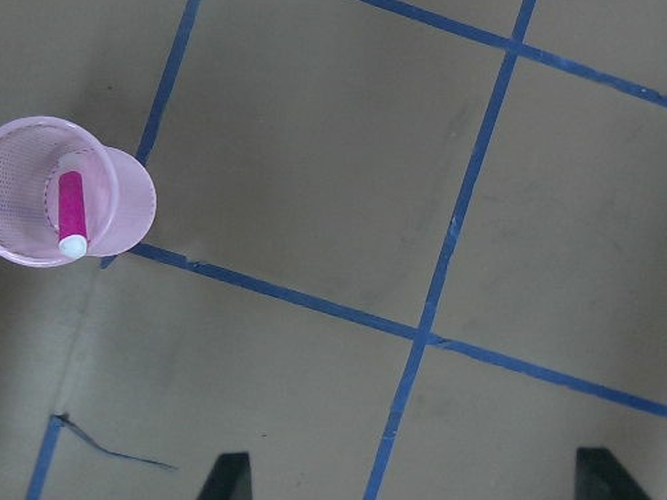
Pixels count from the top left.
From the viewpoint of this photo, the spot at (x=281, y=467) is 19.0 inches away.
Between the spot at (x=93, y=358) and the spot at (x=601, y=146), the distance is 16.9 inches.
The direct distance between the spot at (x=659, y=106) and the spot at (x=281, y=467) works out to 16.3 inches.
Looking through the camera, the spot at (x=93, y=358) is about 18.9 inches away.
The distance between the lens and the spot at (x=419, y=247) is 18.9 inches.
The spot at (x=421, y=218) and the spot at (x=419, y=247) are 0.9 inches apart.
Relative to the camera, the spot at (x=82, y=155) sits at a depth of 18.3 inches.
